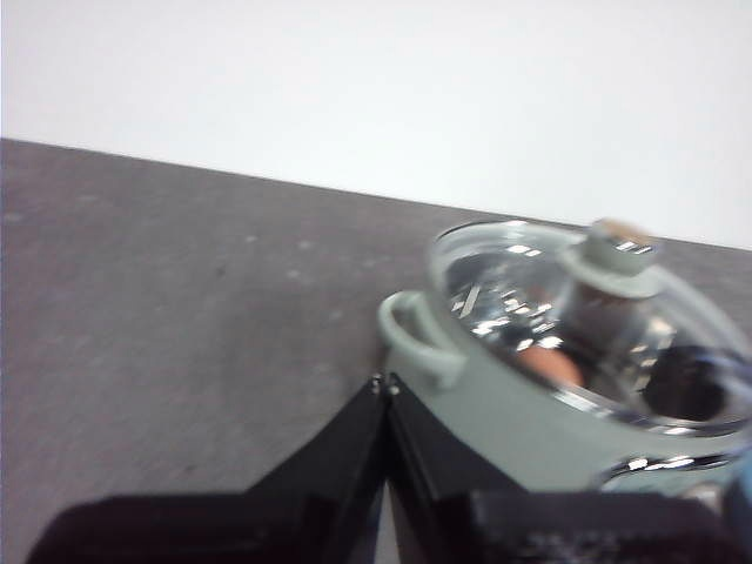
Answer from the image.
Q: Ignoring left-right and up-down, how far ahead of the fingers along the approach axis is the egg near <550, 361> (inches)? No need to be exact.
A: About 9 in.
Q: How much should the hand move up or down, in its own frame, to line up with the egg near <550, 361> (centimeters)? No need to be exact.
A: Move the gripper 12 cm down.
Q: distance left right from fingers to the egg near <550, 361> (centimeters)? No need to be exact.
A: About 12 cm to the right, I think.
